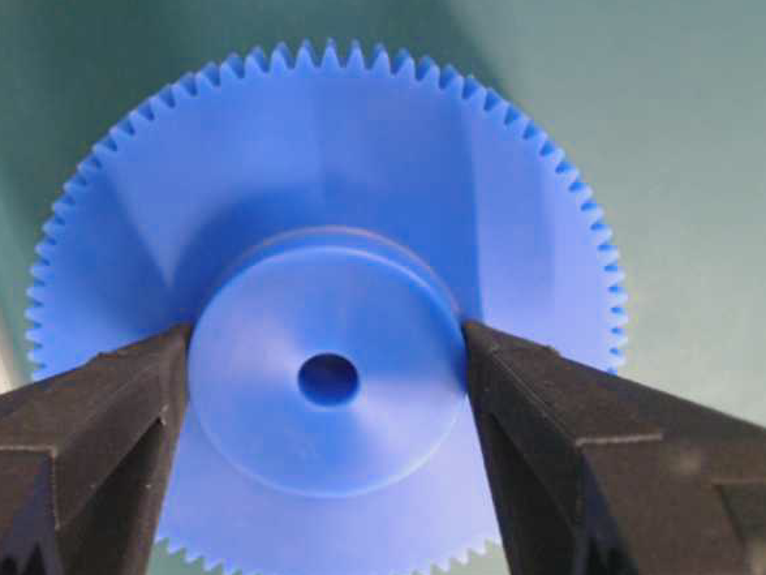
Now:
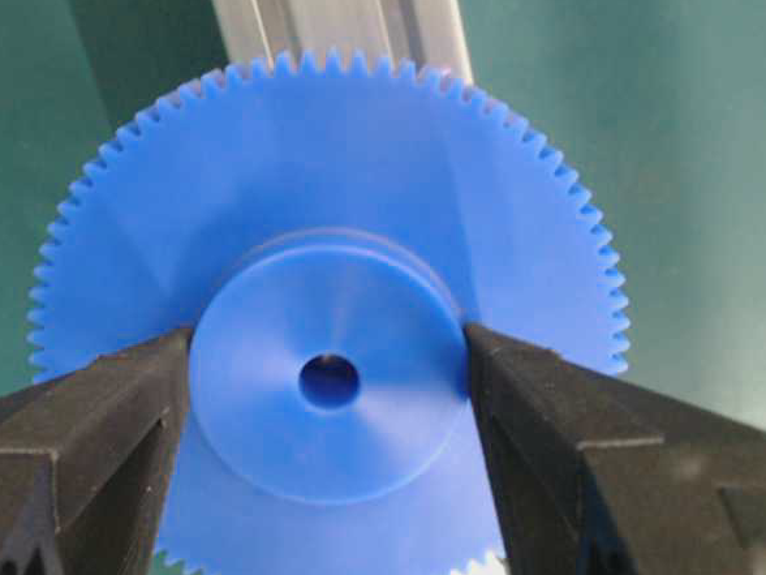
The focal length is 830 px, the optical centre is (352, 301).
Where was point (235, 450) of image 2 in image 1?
moved
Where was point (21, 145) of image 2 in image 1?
out of view
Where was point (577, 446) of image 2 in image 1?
on the gripper
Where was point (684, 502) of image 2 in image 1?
on the gripper
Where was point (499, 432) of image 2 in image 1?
on the gripper
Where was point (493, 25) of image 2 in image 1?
out of view
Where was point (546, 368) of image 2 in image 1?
on the gripper
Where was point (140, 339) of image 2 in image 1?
moved
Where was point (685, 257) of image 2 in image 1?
out of view
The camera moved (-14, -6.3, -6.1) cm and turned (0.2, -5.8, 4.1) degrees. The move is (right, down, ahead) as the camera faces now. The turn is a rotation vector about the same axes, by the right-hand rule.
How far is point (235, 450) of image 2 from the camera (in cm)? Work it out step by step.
Match in image 1: it moved, so can't triangulate
Depth by eye ≈ 15.8 cm
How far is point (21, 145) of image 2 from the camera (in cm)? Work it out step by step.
Match in image 1: out of view, so can't triangulate
Depth by eye ≈ 23.1 cm
